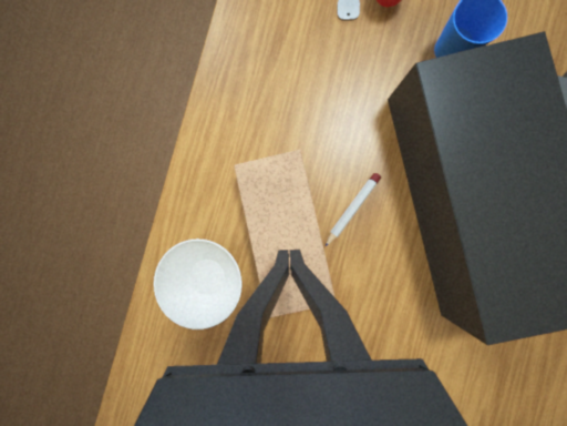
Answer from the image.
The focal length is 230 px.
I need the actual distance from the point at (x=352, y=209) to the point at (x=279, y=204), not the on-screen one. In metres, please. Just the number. 0.076
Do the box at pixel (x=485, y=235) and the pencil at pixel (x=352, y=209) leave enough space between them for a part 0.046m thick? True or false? false
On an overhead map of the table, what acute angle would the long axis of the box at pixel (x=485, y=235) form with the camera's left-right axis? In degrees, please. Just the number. 77
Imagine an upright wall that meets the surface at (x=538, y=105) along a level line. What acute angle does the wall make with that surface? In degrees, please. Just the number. 90
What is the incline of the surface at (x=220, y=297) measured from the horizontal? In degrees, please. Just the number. 41
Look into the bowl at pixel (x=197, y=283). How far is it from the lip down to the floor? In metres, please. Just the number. 0.025
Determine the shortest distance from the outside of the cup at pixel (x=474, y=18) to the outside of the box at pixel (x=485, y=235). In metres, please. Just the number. 0.013
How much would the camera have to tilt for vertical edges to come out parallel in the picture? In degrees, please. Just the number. 87
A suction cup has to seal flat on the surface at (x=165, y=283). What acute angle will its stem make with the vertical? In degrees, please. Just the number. 51
